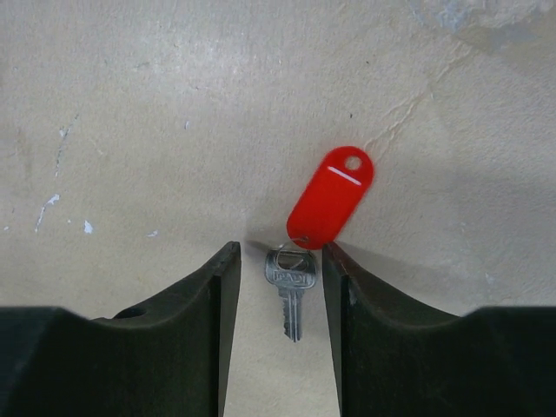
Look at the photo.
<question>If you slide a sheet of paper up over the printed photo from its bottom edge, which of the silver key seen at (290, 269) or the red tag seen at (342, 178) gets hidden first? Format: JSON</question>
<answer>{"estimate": "the silver key"}</answer>
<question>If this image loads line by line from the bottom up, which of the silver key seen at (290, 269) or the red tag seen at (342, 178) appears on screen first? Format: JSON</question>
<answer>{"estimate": "the silver key"}</answer>
